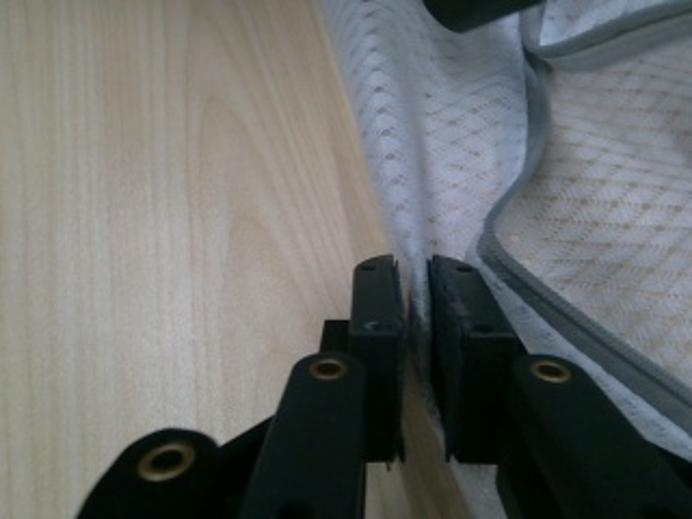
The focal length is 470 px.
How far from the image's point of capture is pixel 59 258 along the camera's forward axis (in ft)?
0.411

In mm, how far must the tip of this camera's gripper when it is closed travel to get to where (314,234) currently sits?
28

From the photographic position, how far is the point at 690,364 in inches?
3.54

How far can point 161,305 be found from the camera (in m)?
0.118

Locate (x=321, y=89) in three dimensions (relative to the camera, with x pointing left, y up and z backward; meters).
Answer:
(0.007, 0.052, -0.143)

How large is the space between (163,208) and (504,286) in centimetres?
9.1

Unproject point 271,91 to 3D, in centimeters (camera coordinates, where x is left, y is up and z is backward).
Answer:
(2.3, 5.1, -14.4)

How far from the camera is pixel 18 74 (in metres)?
0.152

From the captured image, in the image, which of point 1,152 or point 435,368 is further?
point 1,152

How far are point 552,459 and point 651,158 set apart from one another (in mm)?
95

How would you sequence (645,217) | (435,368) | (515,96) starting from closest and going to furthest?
(435,368), (645,217), (515,96)

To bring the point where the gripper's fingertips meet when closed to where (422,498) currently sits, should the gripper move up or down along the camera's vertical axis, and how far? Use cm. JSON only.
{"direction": "down", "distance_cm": 4.3}

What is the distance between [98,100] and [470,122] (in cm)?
11.2

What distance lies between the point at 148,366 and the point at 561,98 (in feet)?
0.417

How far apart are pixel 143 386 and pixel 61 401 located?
0.019 m

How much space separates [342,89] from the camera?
14.2 cm

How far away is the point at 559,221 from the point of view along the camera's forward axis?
0.104 meters

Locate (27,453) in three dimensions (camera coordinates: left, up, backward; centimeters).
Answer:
(7.0, -4.3, -10.6)

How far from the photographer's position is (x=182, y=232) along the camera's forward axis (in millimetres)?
126

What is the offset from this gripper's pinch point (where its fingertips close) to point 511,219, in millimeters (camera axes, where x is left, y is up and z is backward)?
(-24, 16, 6)

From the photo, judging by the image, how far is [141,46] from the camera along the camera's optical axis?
0.507ft

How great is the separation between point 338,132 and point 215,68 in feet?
0.155

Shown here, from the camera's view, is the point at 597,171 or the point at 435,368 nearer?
the point at 435,368

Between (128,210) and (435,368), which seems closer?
(435,368)

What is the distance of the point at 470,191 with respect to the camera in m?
0.111

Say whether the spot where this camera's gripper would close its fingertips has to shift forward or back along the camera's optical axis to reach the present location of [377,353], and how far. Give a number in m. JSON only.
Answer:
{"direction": "back", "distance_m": 0.042}

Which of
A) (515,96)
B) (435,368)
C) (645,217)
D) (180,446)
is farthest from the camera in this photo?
(515,96)
